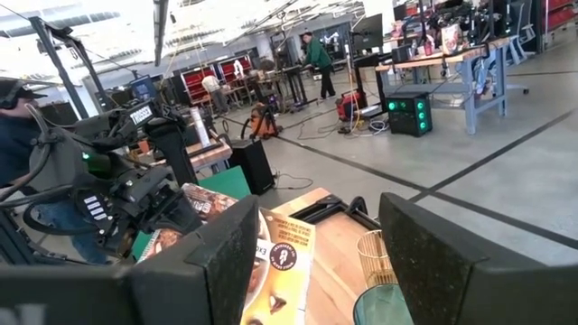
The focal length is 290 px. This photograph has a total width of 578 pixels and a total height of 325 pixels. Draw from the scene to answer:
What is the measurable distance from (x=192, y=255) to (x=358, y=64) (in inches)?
182.74

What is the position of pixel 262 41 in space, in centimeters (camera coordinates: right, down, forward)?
(-46.9, -218.8, 531.9)

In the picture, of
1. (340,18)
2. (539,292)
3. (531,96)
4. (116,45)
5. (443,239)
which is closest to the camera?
(539,292)

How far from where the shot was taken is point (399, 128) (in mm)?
3789

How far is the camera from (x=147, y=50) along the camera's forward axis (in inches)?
188.02

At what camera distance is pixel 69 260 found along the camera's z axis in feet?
2.118

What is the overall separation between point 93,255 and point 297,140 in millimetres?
3296

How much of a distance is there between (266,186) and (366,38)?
2.504m

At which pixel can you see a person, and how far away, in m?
[315, 55], 5.170 m

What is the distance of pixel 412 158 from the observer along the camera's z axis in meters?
3.062

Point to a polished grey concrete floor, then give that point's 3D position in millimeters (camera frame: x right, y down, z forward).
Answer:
(506, 181), at (1696, 157, 2248)

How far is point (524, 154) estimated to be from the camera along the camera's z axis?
2.533 m

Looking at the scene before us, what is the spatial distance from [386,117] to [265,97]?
242.4 cm

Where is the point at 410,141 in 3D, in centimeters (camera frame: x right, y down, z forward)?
(146.4, -23.4, 348.1)

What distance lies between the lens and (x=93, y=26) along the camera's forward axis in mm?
4486

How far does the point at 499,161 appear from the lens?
254.3 centimetres

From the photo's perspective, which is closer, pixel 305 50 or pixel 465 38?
pixel 465 38

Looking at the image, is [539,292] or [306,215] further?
[306,215]

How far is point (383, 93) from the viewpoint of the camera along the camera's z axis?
419.5 centimetres
